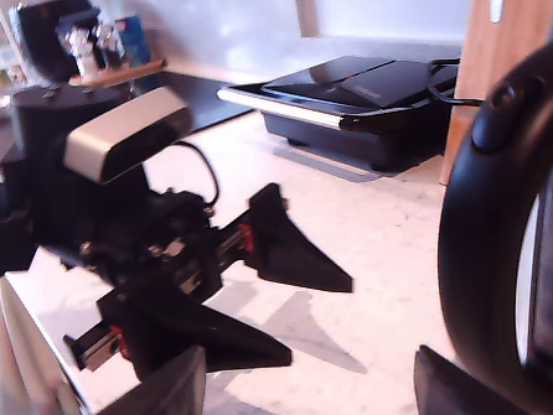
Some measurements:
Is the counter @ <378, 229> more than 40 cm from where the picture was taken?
yes

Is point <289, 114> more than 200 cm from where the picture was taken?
no

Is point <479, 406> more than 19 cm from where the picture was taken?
no

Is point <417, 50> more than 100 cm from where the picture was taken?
no

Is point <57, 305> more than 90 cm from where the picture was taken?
no

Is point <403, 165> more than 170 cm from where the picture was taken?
no

